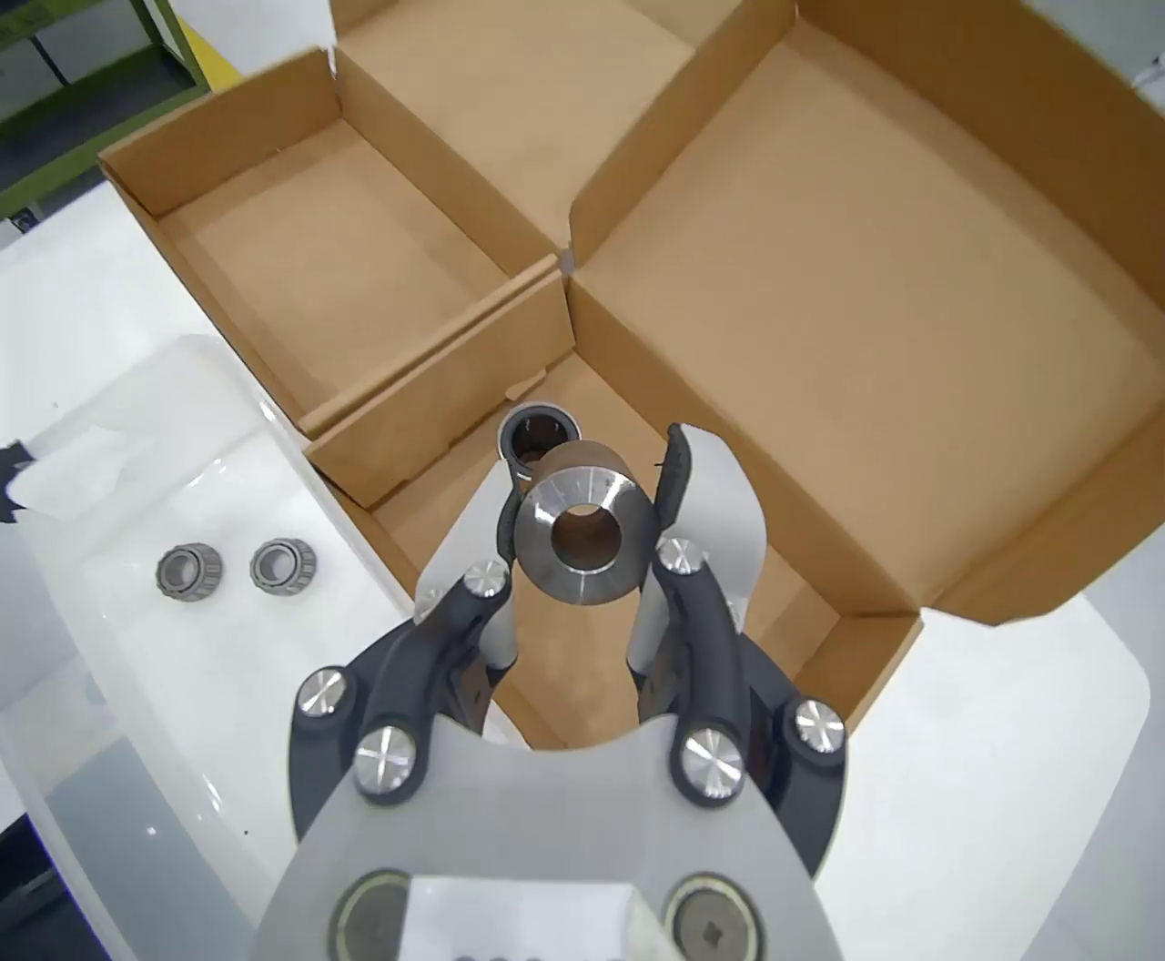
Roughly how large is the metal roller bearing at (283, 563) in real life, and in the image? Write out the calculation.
Actual span ≈ 3.7 cm
Opposite edges: (283, 538), (283, 595)
Span in pixels = 595 − 538 = 57 px
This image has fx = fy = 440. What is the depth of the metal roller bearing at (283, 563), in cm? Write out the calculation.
Depth = focal length × actual span / span in pixels = 440 × 3.7 / 57 = 28.6 cm
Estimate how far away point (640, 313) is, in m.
0.282
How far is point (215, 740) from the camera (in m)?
0.261
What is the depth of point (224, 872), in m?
0.240
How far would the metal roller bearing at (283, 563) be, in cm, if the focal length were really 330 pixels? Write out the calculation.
Depth = focal length × actual span / span in pixels = 330 × 3.7 / 57 = 21.4 cm
